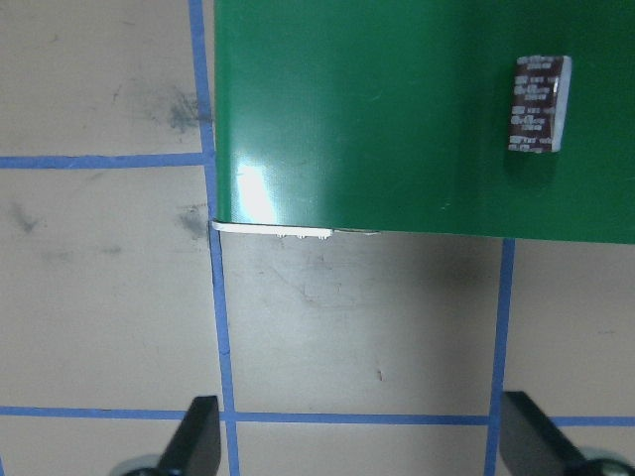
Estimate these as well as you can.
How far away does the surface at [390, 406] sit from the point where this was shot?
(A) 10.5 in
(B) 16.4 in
B
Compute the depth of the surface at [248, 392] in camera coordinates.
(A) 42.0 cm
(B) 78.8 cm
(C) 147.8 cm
A
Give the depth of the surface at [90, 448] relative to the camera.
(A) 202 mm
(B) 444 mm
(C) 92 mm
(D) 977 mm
B
